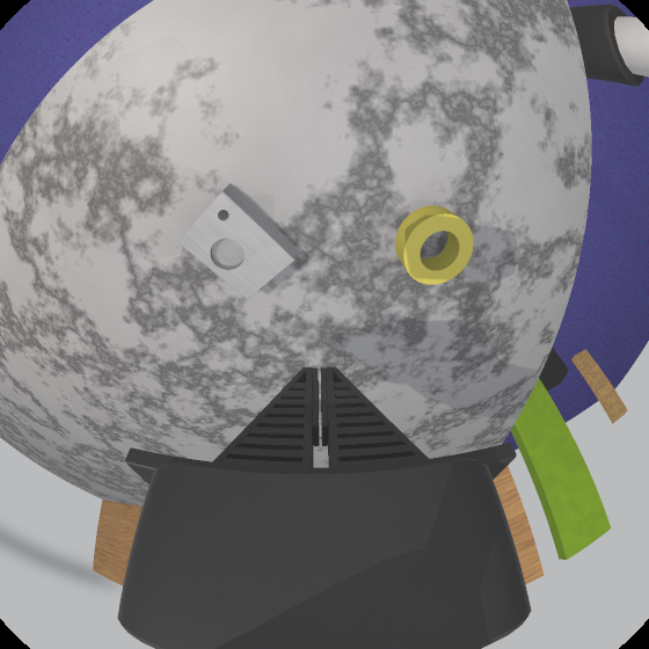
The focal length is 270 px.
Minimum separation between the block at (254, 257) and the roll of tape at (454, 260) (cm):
7.3
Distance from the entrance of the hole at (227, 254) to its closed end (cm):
0.5
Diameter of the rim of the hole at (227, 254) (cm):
2.2
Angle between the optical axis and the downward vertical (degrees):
41
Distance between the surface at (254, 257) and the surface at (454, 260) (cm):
14.1
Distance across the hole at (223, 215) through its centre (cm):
0.7
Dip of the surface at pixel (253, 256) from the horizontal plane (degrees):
0
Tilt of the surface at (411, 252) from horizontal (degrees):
0
